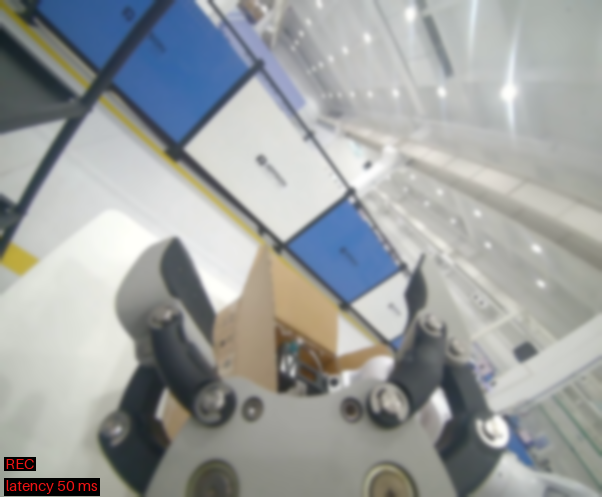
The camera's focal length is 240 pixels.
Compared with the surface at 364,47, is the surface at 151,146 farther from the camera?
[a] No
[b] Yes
a
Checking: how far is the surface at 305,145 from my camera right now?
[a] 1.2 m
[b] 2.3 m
b
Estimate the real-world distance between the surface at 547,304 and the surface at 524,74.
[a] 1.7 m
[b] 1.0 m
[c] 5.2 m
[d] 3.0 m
c
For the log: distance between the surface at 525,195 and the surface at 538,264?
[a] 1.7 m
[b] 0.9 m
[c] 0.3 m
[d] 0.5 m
a
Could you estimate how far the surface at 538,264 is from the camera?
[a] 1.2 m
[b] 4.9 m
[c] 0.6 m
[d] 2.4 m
b
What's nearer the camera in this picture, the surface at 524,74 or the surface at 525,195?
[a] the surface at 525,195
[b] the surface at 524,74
b
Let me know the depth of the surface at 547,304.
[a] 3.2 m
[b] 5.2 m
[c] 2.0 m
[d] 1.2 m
b
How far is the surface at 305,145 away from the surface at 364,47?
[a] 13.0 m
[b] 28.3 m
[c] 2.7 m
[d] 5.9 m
d
